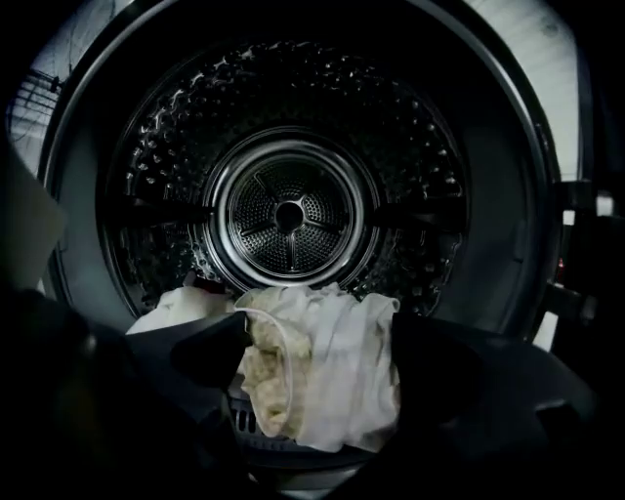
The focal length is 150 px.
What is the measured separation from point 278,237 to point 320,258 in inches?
6.22

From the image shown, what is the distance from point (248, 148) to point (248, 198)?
0.164m

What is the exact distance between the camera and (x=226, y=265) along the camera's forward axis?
1.506 ft

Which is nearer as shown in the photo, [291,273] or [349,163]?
[349,163]

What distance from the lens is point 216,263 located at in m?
0.445

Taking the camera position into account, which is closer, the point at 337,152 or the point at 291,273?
the point at 337,152

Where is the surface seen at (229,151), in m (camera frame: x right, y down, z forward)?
(-0.270, -0.298, 0.387)

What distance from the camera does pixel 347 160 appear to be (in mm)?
428

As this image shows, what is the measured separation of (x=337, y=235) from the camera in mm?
494

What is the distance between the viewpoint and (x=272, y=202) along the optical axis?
0.470m

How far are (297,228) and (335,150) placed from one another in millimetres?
279

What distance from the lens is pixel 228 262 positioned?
1.518 feet

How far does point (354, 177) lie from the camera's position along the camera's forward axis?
44.4 centimetres

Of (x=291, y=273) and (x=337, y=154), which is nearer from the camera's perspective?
(x=337, y=154)

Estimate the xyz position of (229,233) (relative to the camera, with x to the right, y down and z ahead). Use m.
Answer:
(-0.294, -0.039, 0.470)

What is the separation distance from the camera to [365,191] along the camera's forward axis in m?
0.448

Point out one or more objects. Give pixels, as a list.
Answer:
- crumpled clothes (321, 376)

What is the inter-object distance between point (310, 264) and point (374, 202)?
29.5 centimetres
